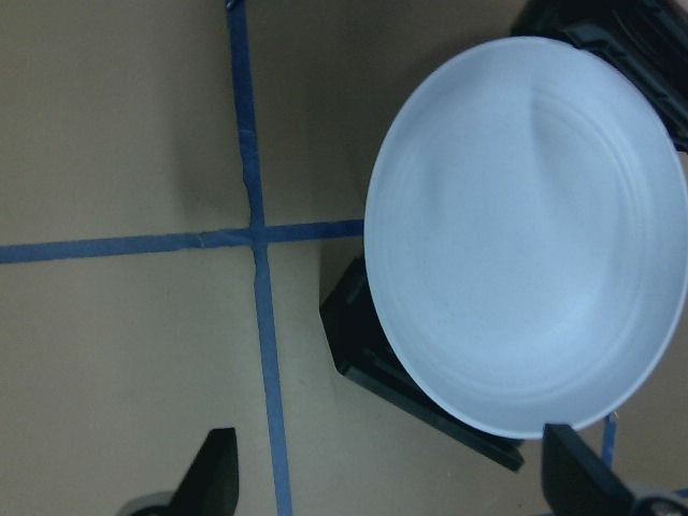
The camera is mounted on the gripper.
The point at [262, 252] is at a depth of 28.9 centimetres.
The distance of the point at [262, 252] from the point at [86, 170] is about 10.2 centimetres.
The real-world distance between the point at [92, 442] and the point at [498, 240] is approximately 27.0 centimetres.
